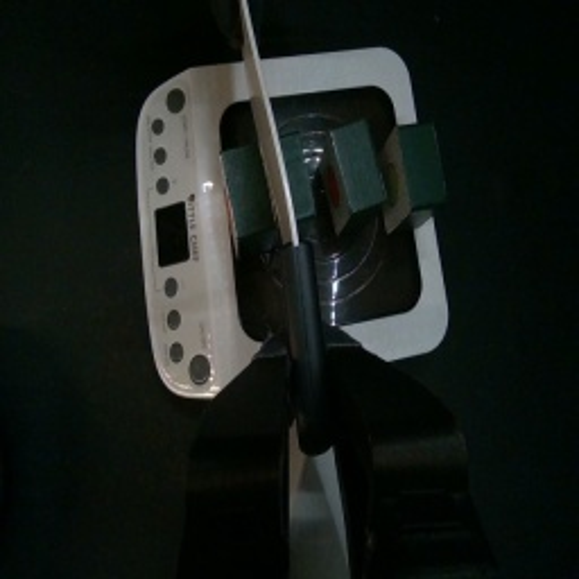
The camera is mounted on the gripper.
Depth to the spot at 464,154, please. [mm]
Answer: 252 millimetres
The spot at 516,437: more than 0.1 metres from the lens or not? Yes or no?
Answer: Yes
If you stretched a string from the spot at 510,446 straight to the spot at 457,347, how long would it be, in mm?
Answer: 58 millimetres
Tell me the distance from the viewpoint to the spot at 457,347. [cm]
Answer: 23.2 centimetres
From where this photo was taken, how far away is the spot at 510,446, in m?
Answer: 0.227 metres
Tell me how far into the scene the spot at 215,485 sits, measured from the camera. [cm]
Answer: 6.9 centimetres
